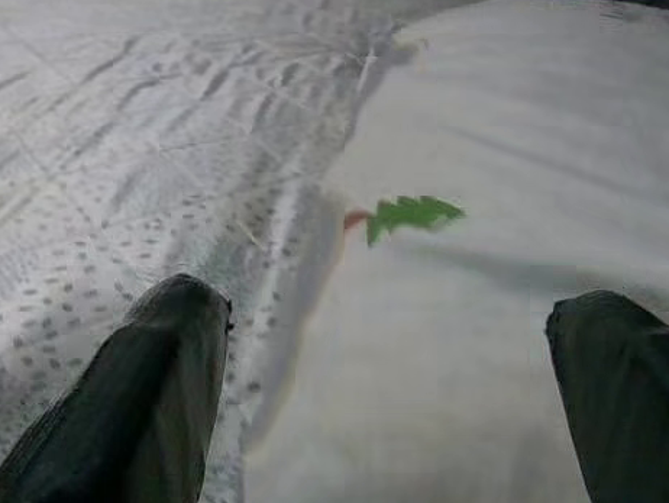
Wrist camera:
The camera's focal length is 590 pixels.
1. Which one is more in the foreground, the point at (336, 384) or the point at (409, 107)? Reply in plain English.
The closer one is the point at (336, 384).
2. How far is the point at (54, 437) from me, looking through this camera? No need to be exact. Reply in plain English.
Its depth is about 59 mm.
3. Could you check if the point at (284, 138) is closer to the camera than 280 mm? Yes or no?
No.
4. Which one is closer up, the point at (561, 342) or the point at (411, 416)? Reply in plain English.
The nearer one is the point at (561, 342).
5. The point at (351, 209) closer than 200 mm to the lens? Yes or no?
No.
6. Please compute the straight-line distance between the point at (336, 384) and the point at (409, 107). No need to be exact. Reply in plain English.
Straight line: 185 mm.
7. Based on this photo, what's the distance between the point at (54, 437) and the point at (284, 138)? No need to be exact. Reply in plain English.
That's roughly 584 mm.
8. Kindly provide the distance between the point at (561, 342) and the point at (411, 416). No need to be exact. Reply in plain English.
108 mm or so.
